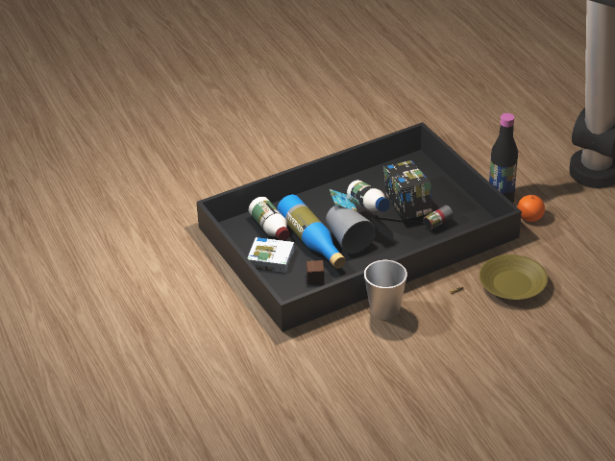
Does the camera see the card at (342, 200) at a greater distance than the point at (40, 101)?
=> no
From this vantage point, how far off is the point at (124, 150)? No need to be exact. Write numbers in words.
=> three hundred forty-one centimetres
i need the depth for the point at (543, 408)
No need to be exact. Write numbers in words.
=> two hundred seventy-one centimetres
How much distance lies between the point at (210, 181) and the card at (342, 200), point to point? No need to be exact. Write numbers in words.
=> thirty-six centimetres
